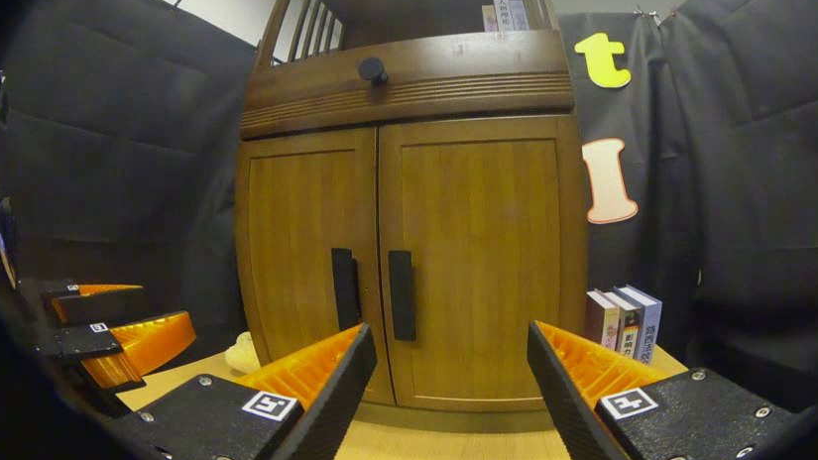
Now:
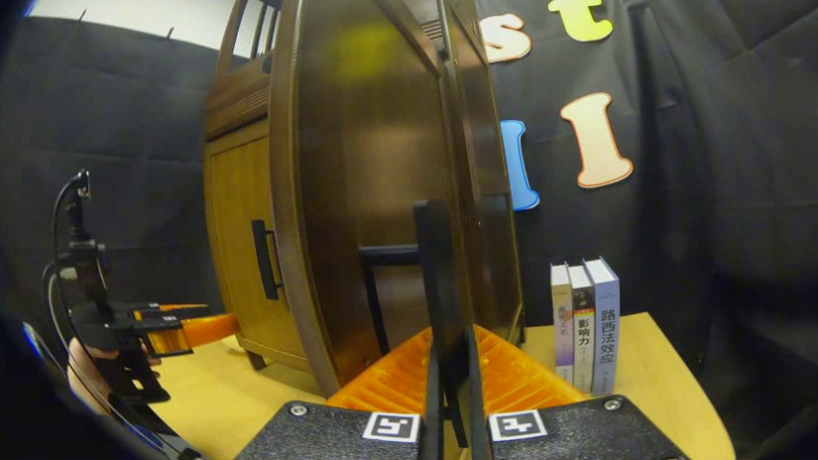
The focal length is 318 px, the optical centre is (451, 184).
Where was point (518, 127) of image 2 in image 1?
hidden
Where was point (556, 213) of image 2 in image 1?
hidden
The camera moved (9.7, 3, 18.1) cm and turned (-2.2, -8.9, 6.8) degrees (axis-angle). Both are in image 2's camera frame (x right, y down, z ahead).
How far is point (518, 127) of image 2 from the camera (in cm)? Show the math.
Same point in image 1: hidden, so can't triangulate
Estimated depth ≈ 84.3 cm
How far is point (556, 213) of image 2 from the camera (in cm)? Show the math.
Same point in image 1: hidden, so can't triangulate
Estimated depth ≈ 78.1 cm
